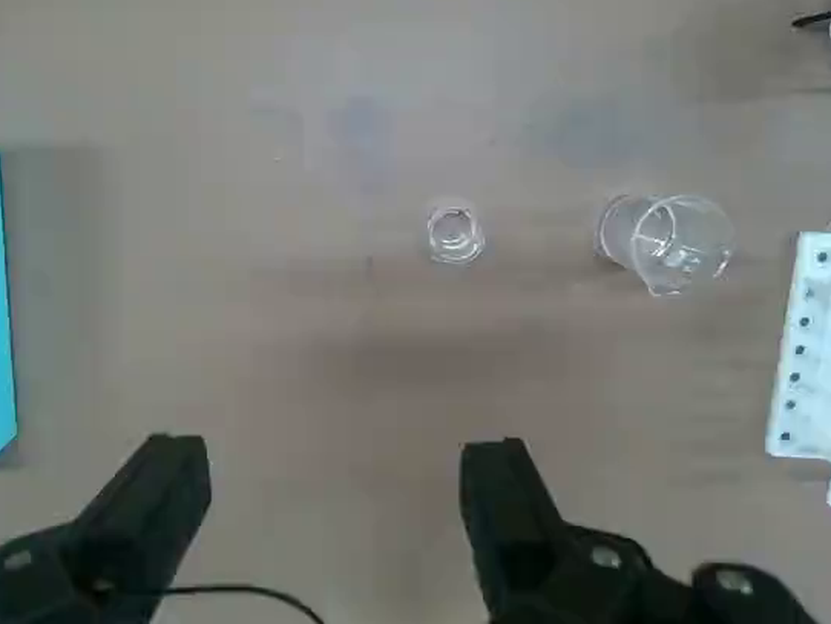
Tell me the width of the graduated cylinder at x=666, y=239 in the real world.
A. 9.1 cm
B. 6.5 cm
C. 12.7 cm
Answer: C
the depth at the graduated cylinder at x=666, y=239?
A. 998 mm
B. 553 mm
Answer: B
